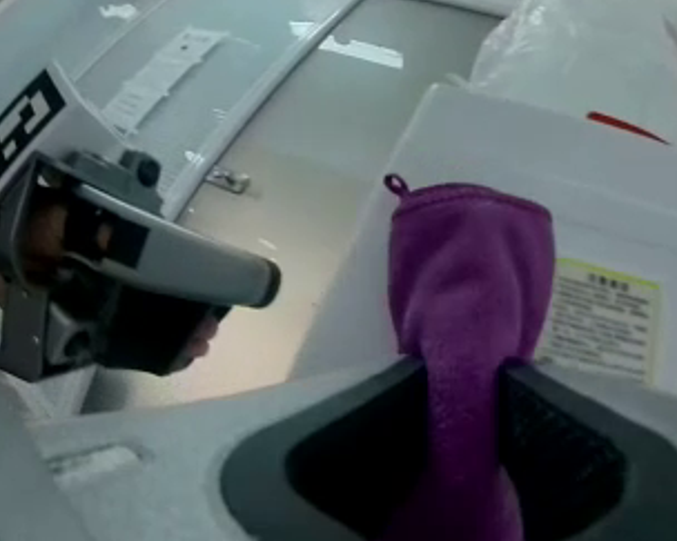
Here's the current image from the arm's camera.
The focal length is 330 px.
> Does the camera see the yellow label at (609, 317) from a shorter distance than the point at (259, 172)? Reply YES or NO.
YES
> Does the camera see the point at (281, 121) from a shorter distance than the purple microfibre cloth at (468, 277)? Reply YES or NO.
NO
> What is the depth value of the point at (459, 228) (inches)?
4.3 in
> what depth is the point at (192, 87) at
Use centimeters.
141.8 cm
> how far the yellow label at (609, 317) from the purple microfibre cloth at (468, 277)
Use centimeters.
7.8 cm
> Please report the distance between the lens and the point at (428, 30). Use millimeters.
1319 mm
